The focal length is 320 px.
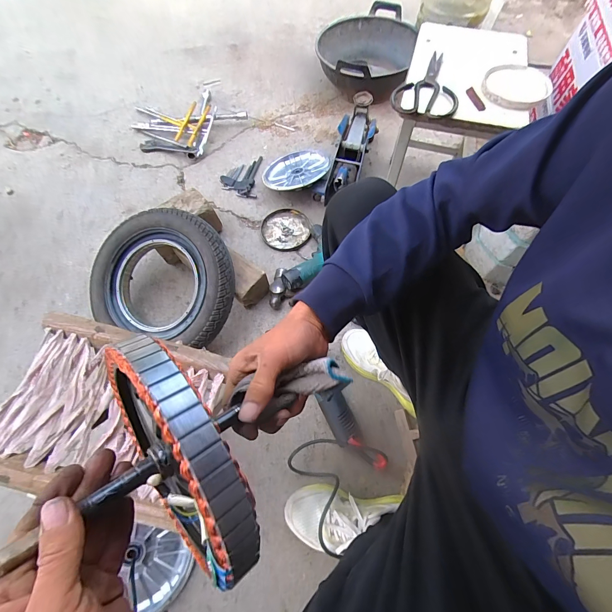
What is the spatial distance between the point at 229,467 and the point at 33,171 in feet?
4.353

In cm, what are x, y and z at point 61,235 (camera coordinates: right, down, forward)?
(-71.9, -20.7, 92.9)

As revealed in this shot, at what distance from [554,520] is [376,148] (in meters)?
1.099

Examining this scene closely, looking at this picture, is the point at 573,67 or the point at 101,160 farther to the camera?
the point at 101,160

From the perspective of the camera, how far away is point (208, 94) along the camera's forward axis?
1141mm

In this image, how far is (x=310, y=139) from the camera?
1.091 m

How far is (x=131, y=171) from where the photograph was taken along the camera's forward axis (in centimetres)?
102.0

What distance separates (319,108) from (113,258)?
893 millimetres

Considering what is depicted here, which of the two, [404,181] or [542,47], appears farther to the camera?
[542,47]

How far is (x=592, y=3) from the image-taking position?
591 millimetres

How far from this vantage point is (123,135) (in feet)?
3.554

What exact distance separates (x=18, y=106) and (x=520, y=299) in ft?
5.575

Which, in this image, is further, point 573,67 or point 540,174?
point 573,67

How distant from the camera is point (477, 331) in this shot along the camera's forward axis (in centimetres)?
42.6

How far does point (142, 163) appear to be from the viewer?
40.86 inches

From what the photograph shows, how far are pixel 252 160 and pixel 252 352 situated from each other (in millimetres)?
904

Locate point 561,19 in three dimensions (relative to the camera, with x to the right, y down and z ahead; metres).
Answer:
(1.119, -1.253, 1.386)

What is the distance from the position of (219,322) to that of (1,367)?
564 millimetres

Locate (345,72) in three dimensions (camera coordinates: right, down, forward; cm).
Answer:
(12.7, -75.7, 102.5)

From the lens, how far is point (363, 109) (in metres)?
0.954

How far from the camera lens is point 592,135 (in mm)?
206

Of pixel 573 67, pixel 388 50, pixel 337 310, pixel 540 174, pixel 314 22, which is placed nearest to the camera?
pixel 540 174

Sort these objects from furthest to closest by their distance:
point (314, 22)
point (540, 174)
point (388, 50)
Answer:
point (314, 22) > point (388, 50) > point (540, 174)
